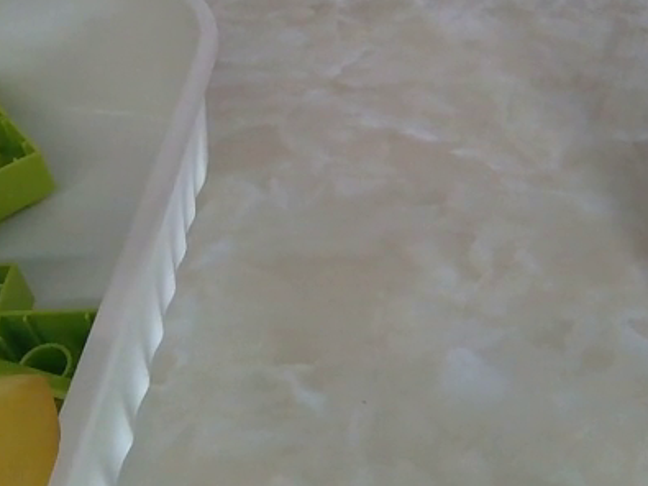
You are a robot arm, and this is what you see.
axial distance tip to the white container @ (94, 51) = 0.164m
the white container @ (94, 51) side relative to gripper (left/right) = Left
